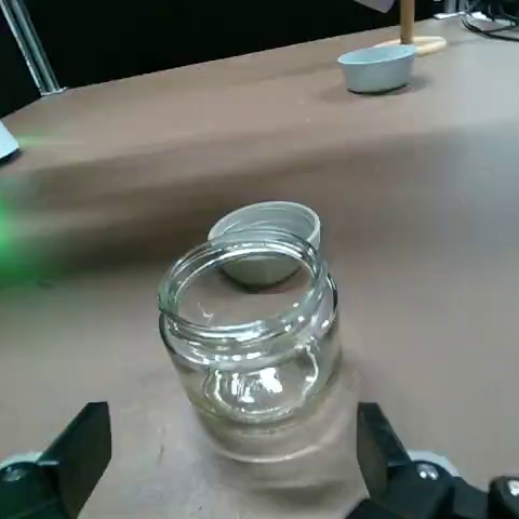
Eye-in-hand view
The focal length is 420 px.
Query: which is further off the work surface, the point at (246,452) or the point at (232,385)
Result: point at (232,385)
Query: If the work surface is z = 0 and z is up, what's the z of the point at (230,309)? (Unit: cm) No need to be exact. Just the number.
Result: 2
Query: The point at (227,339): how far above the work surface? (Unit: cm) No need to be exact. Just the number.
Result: 5
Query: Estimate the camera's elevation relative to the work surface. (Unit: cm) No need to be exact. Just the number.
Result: 18
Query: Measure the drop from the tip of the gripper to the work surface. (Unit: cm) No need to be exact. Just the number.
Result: 5
